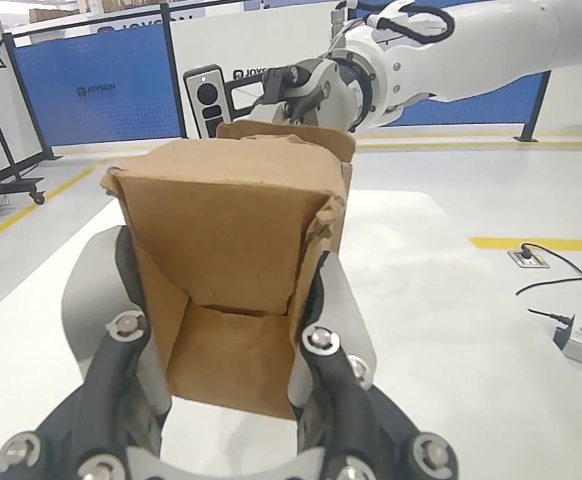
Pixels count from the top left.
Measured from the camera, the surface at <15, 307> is 332 millimetres away.
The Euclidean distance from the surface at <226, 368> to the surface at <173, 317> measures 30 millimetres.
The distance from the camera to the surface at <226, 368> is 126 millimetres.
